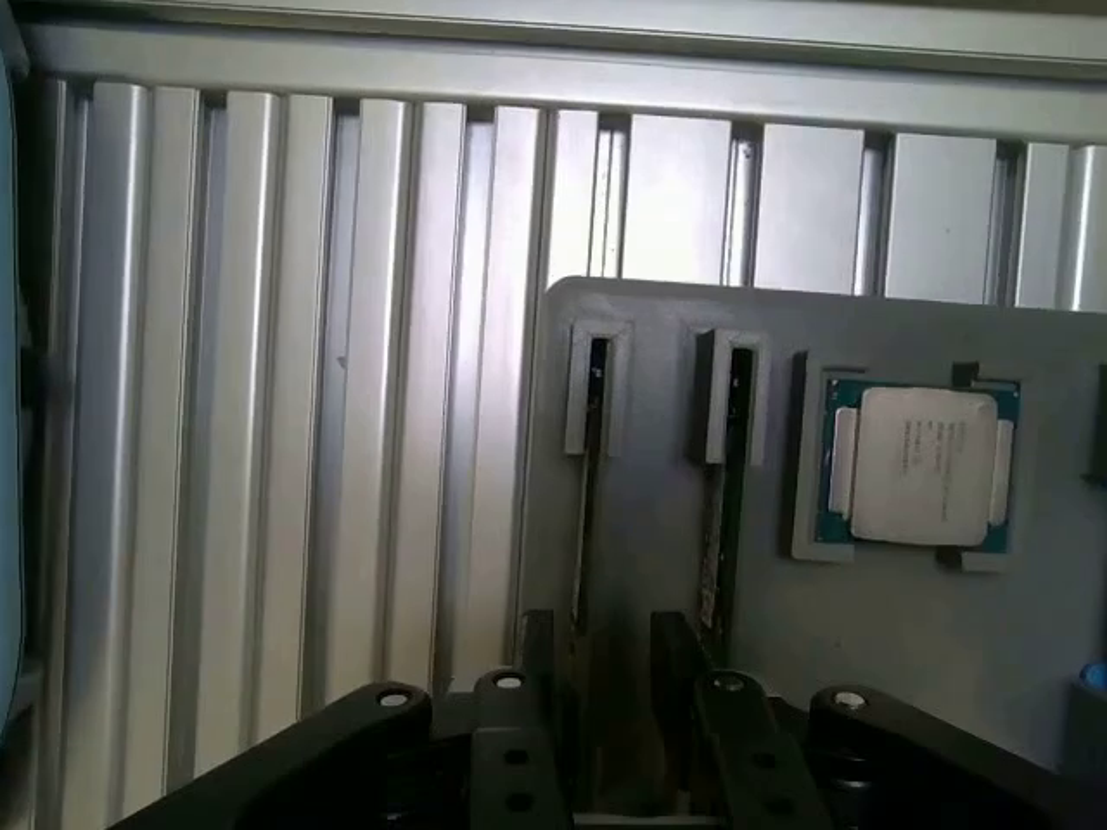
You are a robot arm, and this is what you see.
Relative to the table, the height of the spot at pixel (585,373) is 0.030 m.
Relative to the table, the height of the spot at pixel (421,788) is 0.111 m.
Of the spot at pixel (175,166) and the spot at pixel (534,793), the spot at pixel (534,793) is higher.
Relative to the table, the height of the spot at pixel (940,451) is 0.022 m.
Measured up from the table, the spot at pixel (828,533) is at 0.019 m.
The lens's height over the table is 0.205 m.
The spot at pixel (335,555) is 0.000 m above the table.
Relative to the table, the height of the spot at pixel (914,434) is 0.022 m.
